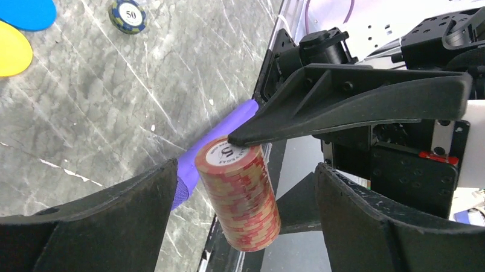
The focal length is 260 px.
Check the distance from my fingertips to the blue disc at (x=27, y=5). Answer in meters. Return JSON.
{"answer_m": 0.259}
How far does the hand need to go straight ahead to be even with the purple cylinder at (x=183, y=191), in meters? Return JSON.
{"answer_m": 0.050}
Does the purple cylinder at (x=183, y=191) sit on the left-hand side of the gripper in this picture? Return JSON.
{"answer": true}
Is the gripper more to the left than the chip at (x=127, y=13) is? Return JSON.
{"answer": false}
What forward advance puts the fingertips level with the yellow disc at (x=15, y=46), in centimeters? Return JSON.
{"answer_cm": 12.0}
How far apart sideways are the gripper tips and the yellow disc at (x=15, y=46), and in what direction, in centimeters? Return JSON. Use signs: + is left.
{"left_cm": 20.5}
